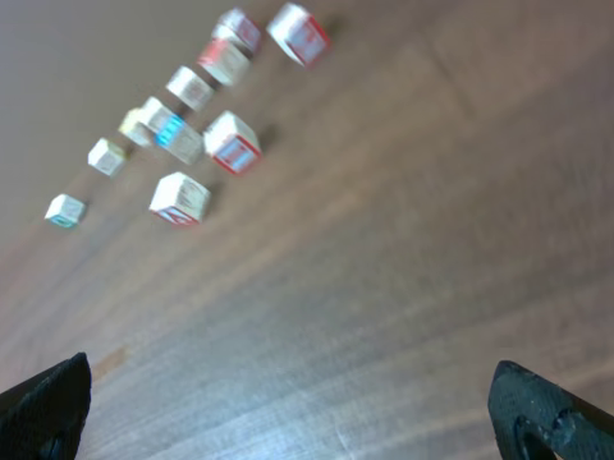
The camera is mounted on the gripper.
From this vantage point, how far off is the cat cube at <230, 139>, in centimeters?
30.8 centimeters.
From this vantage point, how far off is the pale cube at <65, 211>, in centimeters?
51.3 centimeters.
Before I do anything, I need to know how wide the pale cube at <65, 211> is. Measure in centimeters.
4.1 centimeters.
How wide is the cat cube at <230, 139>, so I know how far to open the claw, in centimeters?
4.6 centimeters.
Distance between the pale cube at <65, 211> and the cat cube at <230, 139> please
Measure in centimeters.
31.5 centimeters.
